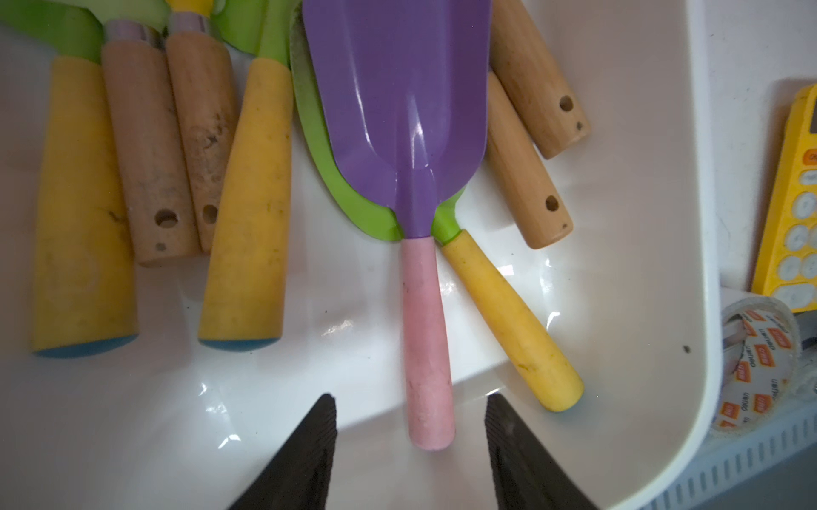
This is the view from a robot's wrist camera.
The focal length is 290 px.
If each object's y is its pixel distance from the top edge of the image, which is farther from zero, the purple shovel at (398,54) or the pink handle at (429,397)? The pink handle.
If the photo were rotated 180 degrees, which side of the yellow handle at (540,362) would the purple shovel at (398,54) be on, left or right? Right.
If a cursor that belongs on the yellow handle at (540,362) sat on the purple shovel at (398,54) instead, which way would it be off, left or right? Left.
